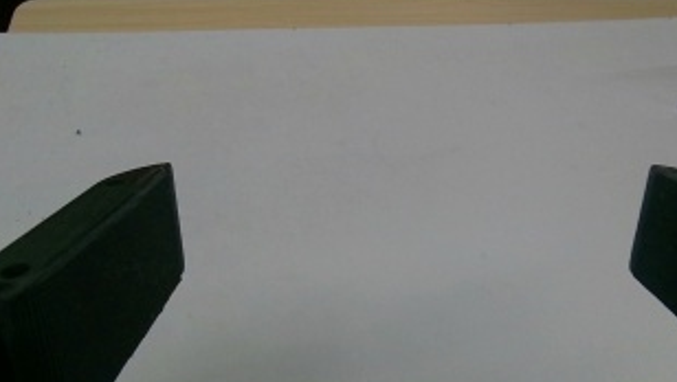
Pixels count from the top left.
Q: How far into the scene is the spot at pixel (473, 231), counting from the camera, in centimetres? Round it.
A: 25
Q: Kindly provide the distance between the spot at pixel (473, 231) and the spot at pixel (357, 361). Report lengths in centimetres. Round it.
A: 10
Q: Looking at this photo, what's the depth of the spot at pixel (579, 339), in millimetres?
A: 212
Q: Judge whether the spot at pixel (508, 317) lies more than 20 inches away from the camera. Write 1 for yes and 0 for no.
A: 0
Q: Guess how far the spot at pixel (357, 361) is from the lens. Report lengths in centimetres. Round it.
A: 20
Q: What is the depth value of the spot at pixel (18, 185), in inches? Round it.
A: 9
